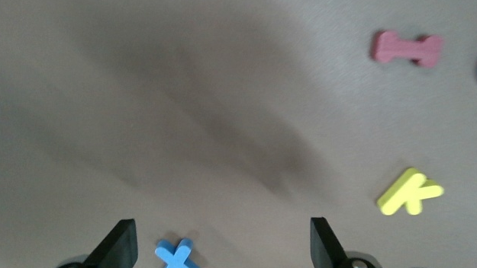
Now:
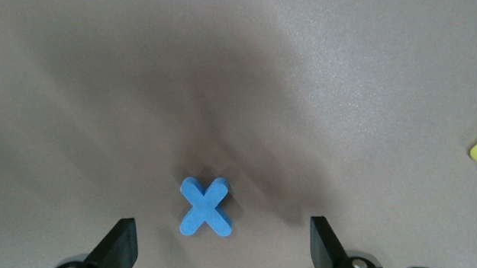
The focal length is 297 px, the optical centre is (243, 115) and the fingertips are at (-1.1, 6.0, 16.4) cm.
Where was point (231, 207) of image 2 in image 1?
[197, 259]
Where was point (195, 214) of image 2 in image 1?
out of view
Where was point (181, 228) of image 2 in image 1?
out of view
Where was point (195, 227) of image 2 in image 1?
out of view
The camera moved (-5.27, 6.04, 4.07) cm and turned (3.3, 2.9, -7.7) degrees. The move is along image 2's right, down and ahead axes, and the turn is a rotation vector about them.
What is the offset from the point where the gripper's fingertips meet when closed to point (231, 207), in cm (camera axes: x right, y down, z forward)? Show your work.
In image 1: (197, 259)
Lens distortion: small
Corrected for the turn = (197, 259) rotated by (-3.3, -2.9, 7.7) degrees = (159, 274)
Parallax in x = 159 - 231 = -72 px
Pixels from centre = 159 - 243 = -84 px
Depth = (focal length * move right - pixels from centre * move ahead) / parallax = (297 * (-5.27) - (-84) * 4.07) / (-72) = (-1565.19 - (-341.88)) / (-72) = -1223.31 / (-72) = 17.0 cm
Right of the camera = (x - centre x) * depth / focal length = (231 - 243) * 17.0 / 297 = -0.7 cm
Down from the camera = (y - centre y) * depth / focal length = (207 - 115) * 17.0 / 297 = 5.3 cm
Offset = (right, down, depth) - fingertips = (-0.7, 5.3, 17.0) - (-1.1, 6.0, 16.4) = (0.4, -0.7, 0.6) cm
Is that point where the fingertips would close? maybe
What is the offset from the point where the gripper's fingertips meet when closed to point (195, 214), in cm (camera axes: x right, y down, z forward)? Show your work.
In image 1: out of view, so can't triangulate
Depth by eye ≈ 16.3 cm
Right of the camera = (x - centre x) * depth / focal length = (195 - 243) * 16.3 / 297 = -2.6 cm
Down from the camera = (y - centre y) * depth / focal length = (214 - 115) * 16.3 / 297 = 5.4 cm
Offset = (right, down, depth) - fingertips = (-2.6, 5.4, 16.3) - (-1.1, 6.0, 16.4) = (-1.5, -0.6, -0.1) cm
Is that point where the fingertips would close? yes
